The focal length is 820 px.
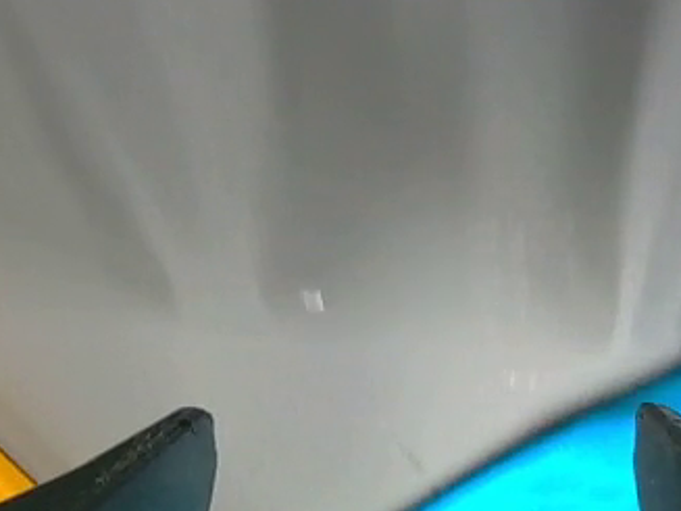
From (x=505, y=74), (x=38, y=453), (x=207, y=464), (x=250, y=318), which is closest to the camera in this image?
(x=505, y=74)

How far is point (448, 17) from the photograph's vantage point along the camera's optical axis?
112 millimetres

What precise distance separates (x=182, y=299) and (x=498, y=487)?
91 mm

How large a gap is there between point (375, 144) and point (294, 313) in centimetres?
4.7

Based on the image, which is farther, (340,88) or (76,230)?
(76,230)

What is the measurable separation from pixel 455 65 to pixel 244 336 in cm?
7.9

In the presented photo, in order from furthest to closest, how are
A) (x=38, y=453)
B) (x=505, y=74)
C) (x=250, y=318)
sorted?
(x=38, y=453)
(x=250, y=318)
(x=505, y=74)

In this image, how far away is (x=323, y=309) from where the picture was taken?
0.528ft

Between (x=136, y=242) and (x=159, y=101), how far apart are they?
0.113 feet

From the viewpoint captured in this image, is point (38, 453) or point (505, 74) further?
point (38, 453)

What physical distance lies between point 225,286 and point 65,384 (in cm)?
6.1

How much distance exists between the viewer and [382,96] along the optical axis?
12.3cm

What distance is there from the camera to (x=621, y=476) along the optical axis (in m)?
0.183

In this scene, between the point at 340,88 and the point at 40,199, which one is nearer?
the point at 340,88

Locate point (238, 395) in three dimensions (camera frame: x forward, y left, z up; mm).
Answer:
(189, 23, -32)

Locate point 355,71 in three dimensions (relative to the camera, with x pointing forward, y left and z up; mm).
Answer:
(121, -2, 26)

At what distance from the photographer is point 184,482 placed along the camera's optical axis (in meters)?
0.131

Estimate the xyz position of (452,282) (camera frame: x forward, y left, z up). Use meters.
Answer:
(0.149, -0.021, -0.005)

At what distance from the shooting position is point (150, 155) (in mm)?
139

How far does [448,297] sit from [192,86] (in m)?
0.059

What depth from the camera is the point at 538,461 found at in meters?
0.186

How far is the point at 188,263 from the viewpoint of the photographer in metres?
0.157

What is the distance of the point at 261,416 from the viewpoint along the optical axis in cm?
19.4
